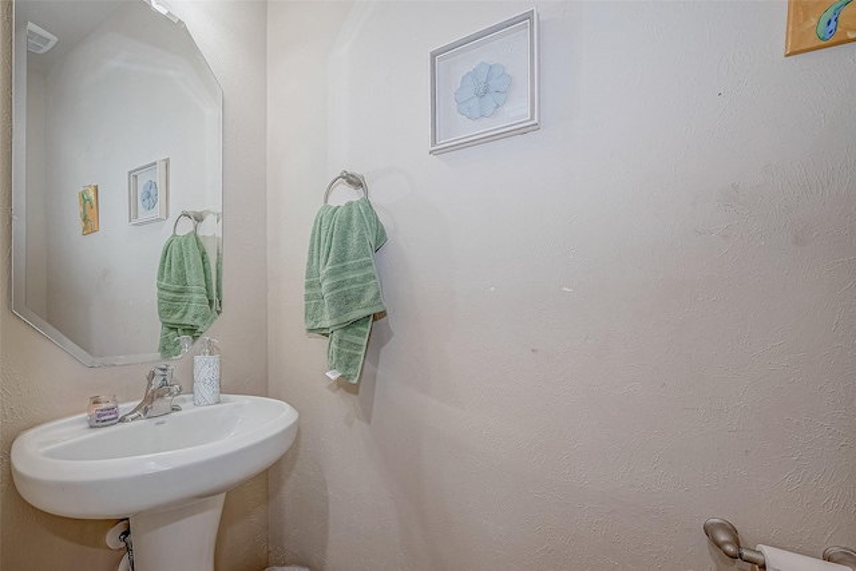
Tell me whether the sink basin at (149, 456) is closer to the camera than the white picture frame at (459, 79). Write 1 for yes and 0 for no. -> 1
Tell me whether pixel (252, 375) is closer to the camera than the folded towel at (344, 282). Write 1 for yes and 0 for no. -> 0
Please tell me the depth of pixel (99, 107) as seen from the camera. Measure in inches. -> 43.6
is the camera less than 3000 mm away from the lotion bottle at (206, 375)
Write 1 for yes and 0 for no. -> 1
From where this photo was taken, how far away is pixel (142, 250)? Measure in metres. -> 1.166
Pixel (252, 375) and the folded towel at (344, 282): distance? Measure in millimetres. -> 502
